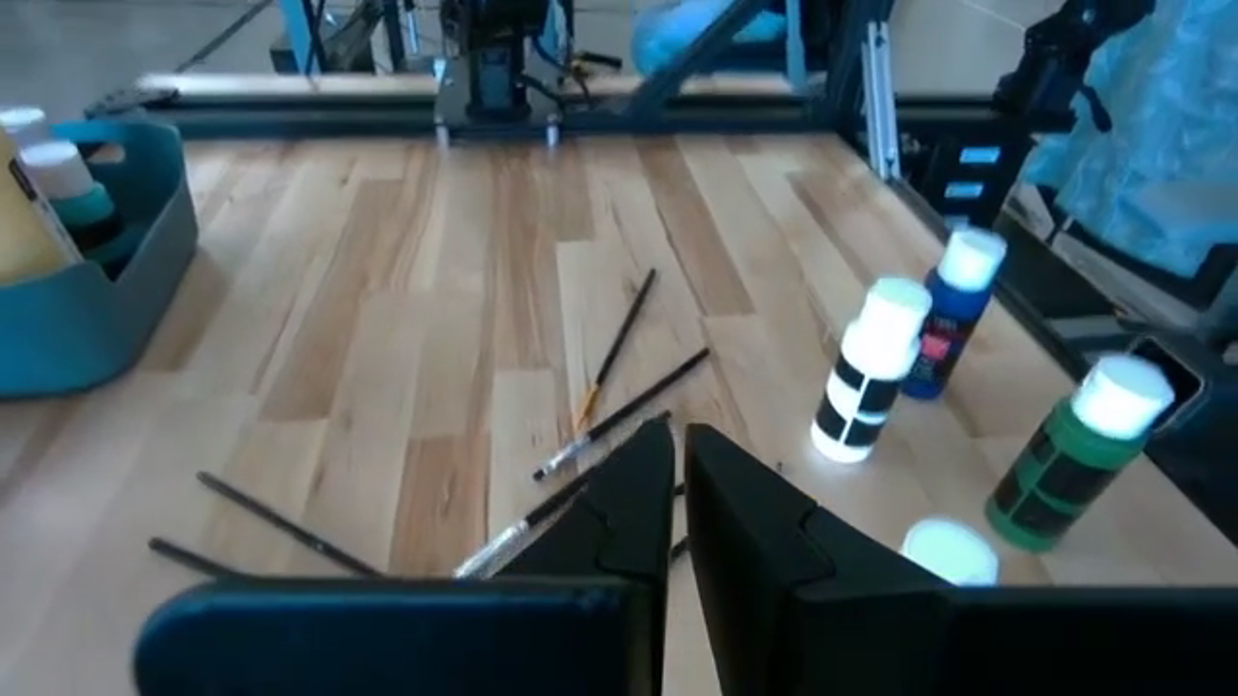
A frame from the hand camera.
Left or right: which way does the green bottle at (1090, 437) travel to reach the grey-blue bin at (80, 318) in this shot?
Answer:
left
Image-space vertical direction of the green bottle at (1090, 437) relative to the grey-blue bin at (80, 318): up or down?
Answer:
down
